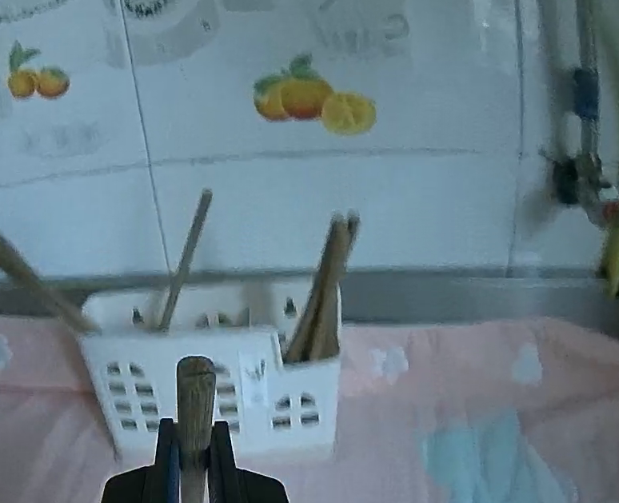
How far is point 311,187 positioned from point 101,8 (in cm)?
24.1

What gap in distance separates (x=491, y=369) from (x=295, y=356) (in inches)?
8.82

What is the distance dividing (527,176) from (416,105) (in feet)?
0.40

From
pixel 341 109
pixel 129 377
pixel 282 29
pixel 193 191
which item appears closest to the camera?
pixel 129 377

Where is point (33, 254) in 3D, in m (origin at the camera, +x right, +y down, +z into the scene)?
(-0.286, -0.002, 0.459)

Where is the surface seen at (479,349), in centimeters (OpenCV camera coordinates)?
(16.6, 8.7, 44.7)

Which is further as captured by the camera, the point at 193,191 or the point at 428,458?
the point at 193,191

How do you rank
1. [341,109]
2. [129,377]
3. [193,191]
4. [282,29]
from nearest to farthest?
[129,377]
[282,29]
[341,109]
[193,191]

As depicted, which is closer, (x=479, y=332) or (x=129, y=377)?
(x=129, y=377)

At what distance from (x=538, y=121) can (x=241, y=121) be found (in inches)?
10.38

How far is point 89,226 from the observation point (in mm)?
446

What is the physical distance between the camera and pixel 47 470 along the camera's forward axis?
1.187 feet

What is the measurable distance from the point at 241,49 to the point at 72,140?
0.18 metres

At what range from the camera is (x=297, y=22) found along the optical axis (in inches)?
14.59

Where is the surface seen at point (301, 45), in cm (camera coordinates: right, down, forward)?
(0.1, -16.7, 37.9)

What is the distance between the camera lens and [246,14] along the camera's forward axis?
0.37 m

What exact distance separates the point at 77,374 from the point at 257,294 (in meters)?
0.23

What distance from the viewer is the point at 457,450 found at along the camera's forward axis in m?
0.40

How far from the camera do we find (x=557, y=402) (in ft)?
1.43

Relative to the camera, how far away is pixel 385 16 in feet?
1.21

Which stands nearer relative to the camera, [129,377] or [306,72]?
[129,377]

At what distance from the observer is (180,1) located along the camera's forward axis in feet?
1.19

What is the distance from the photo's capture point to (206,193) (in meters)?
0.43
